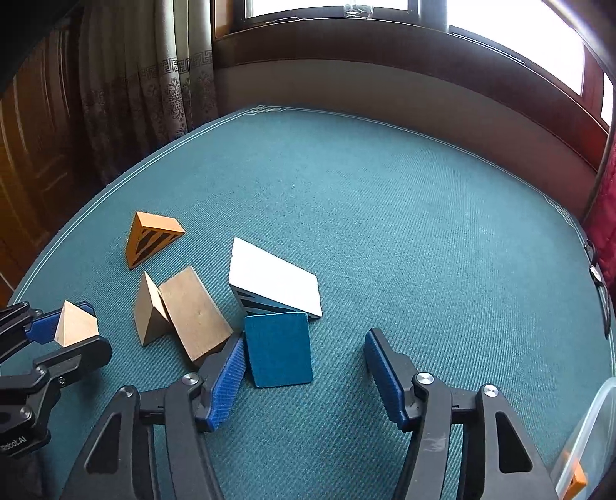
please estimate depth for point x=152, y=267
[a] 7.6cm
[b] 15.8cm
[b]
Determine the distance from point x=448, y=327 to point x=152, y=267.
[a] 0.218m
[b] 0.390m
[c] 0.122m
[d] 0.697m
[a]
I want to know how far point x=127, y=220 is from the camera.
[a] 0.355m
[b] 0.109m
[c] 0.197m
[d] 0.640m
[c]
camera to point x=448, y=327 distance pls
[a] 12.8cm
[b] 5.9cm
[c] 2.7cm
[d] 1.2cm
[a]
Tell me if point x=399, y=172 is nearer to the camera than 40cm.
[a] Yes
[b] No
[a]
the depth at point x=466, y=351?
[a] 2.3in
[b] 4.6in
[b]
